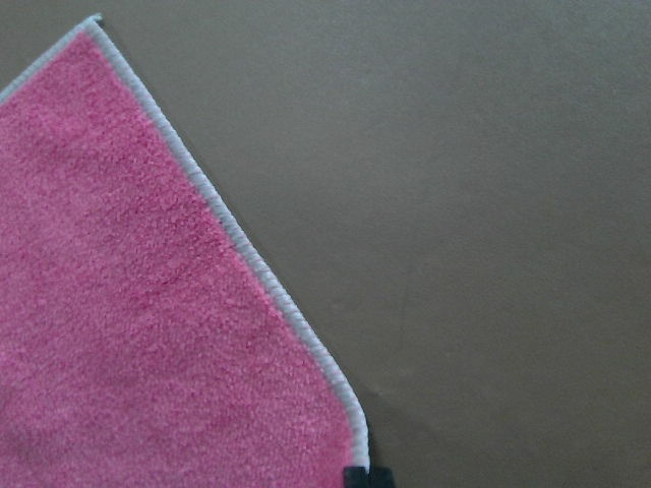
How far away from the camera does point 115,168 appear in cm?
20.1

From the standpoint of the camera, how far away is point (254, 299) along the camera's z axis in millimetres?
184

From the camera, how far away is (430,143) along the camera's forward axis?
0.179 meters

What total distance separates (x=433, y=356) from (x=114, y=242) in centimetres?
13.8

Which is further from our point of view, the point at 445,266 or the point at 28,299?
the point at 28,299

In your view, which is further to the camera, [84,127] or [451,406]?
[84,127]

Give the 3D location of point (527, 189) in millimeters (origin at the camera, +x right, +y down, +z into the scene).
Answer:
(73, -19, 171)

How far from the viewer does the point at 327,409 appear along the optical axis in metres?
0.175

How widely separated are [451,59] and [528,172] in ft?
0.171

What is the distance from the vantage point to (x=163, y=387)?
0.620 feet

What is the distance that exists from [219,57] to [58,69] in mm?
77

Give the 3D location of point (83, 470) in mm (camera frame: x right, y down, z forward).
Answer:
(-100, 94, 194)

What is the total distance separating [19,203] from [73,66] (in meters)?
0.066

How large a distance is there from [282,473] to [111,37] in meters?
0.198

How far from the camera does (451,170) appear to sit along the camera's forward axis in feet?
0.580

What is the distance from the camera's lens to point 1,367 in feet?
0.673

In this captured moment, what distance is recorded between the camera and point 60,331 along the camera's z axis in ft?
0.658

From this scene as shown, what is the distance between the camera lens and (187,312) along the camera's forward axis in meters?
0.189

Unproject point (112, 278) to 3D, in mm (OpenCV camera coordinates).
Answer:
(-90, 15, 197)

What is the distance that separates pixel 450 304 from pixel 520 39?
0.102m
